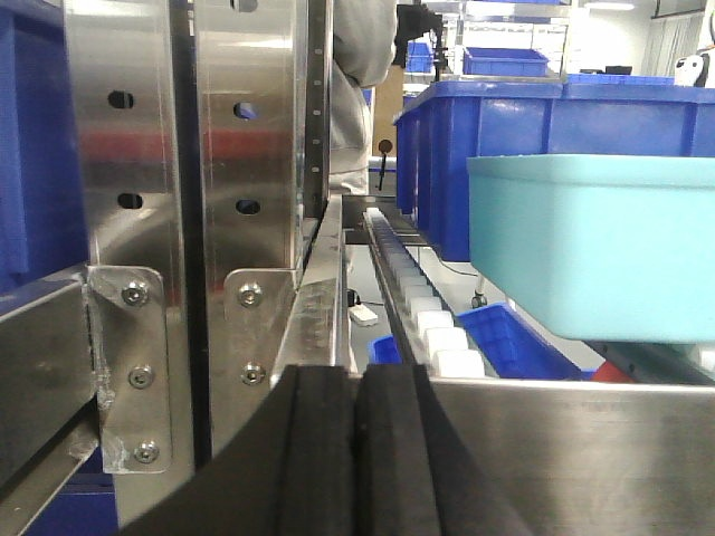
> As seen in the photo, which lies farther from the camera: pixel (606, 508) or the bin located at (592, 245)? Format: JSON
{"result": "bin located at (592, 245)"}
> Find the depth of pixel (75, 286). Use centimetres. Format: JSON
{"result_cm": 30.2}
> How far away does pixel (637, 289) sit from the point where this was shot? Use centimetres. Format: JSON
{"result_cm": 30.7}
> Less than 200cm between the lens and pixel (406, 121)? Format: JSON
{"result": true}
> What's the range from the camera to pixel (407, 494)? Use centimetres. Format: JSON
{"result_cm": 7.3}
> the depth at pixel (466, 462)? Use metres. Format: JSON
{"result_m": 0.081}
